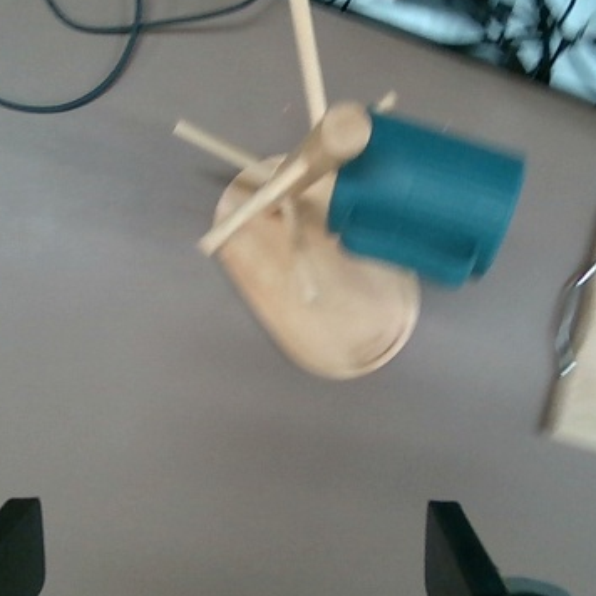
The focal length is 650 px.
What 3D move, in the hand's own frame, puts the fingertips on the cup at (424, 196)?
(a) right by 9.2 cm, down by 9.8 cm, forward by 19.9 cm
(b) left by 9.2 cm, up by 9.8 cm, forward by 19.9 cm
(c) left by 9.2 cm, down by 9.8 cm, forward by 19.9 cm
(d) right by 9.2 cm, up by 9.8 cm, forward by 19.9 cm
(d) right by 9.2 cm, up by 9.8 cm, forward by 19.9 cm
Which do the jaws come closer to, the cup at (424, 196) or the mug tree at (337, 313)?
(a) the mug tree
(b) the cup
(b) the cup
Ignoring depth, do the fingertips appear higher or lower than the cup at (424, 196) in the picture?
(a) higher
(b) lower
(b) lower
